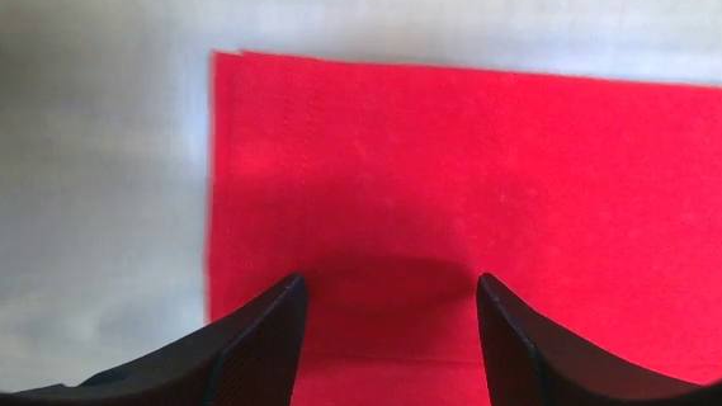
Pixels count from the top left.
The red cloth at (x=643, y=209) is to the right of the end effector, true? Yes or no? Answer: yes
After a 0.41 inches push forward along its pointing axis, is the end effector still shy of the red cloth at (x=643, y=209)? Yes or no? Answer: yes
